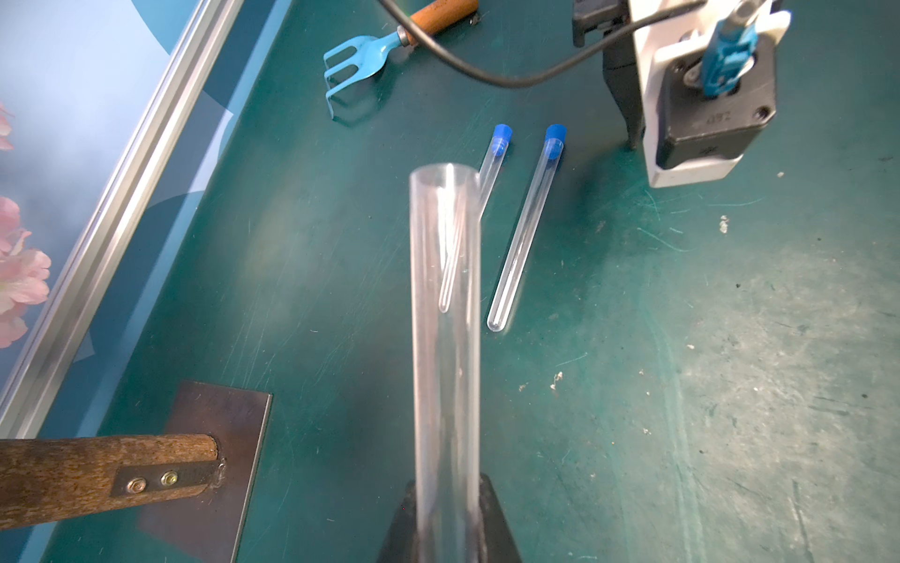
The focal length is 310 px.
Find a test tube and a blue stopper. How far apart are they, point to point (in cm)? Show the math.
Test tube: pixel (501, 306), depth ≈ 23.4 cm
Blue stopper: pixel (558, 130), depth ≈ 24.5 cm
Gap across the image ≈ 13.6 cm
Depth gap = 24.5 - 23.4 = 1.1 cm
Distance = √(gap across the image² + depth gap²) = √(13.6² + 1.1²) = 13.6 cm
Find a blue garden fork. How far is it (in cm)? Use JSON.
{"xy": [436, 22], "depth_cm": 32.7}
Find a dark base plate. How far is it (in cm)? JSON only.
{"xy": [201, 522], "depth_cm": 28.4}
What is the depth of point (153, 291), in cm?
40.3
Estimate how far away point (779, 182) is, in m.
0.20
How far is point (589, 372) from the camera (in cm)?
20.5
